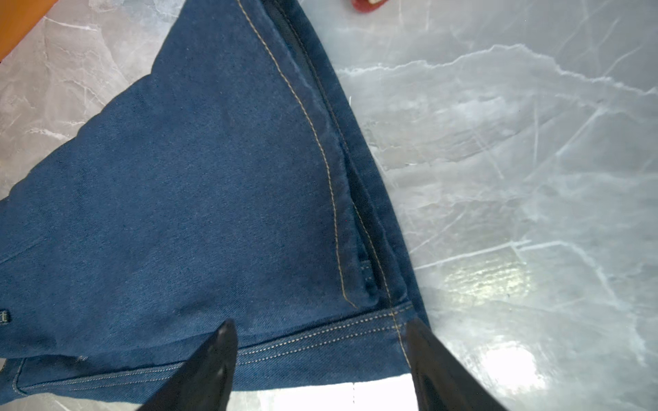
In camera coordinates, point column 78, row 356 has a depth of 21.5cm.
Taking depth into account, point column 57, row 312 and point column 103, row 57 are 24.9cm apart.
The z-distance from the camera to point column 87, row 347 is 20.2cm.
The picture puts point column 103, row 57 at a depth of 25.1cm.
